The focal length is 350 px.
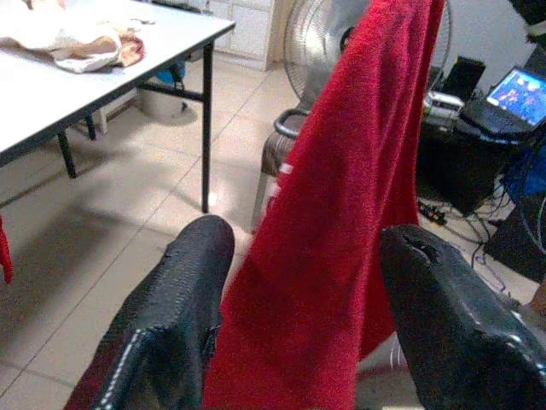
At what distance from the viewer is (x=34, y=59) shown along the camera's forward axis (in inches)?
22.24

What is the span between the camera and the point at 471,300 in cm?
6.3

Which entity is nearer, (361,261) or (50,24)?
(361,261)

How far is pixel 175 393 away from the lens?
0.202 ft

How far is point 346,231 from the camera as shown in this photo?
10.5 cm

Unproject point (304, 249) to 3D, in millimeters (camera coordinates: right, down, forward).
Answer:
(9, 14, 108)

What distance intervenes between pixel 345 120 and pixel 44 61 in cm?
66.0

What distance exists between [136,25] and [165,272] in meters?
0.912

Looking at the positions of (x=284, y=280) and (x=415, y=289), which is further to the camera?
(x=284, y=280)

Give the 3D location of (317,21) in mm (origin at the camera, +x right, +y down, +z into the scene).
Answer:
(120, -528, 975)

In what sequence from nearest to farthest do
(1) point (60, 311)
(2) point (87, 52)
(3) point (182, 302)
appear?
(3) point (182, 302) < (2) point (87, 52) < (1) point (60, 311)

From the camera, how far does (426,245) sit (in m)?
0.079

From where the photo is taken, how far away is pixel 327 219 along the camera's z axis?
0.104 m

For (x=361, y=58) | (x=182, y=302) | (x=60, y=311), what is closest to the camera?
(x=182, y=302)

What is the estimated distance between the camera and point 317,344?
11.4cm

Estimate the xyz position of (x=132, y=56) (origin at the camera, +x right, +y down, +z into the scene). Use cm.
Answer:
(-26.0, -27.2, 61.9)

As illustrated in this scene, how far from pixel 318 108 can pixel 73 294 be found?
1141 mm

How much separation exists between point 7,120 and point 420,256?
1.637 ft

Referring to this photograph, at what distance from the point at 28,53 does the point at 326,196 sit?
69.7cm

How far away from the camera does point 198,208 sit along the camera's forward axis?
141.1 cm

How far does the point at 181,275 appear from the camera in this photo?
0.067m

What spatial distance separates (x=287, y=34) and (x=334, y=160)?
1060 mm

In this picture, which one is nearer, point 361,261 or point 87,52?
point 361,261
